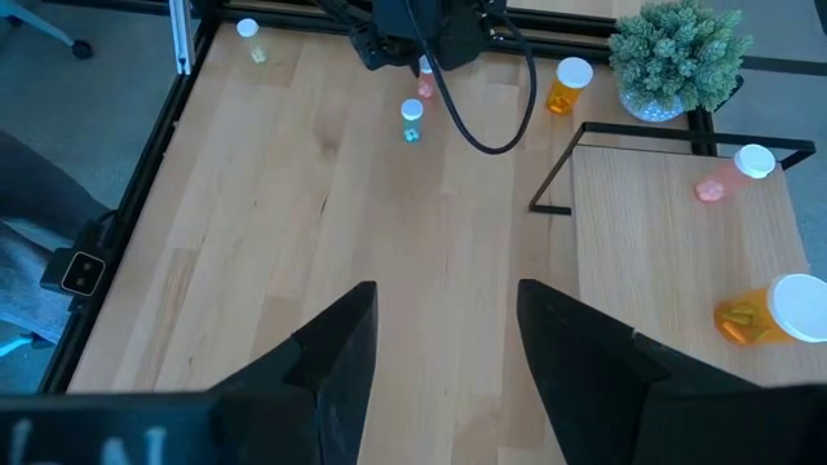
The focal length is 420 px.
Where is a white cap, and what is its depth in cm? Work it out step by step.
Position in the image: (796, 296)
Endpoints: (797, 274), (797, 337)
Apparent size = 337 − 274 = 63 px
True size ≈ 4.3 cm
Depth = focal length × true size / apparent size = 420 × 4.3 / 63 = 28.7 cm
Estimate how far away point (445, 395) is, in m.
0.45
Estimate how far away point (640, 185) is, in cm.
38.0
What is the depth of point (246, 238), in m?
0.52
